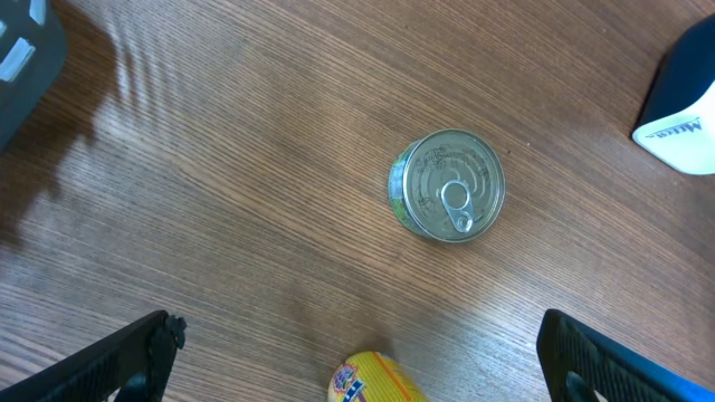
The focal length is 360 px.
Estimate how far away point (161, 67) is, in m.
0.228
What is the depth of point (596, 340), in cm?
7.4
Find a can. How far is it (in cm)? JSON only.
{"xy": [445, 182], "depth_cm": 24.3}
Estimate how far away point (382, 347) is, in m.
0.261
